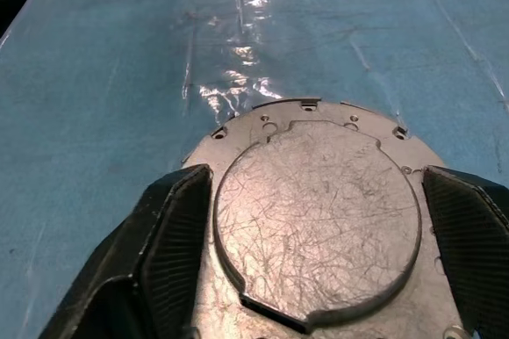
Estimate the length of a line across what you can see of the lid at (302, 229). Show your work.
Real size: about 5.9 cm
Edges: (208, 234), (430, 223)
Size in pixels = sqrt((430 - 208)^2 + (234 - 223)^2) = 222 px
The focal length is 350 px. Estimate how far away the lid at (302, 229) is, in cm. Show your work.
Depth = focal length * real size / size in pixels = 350 * 5.9 / 222 = 9.3 cm
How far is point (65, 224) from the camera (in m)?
0.139
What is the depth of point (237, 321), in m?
0.076
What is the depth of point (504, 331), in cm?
6.5
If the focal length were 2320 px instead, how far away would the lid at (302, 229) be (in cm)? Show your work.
Depth = focal length * real size / size in pixels = 2320 * 5.9 / 222 = 61.7 cm
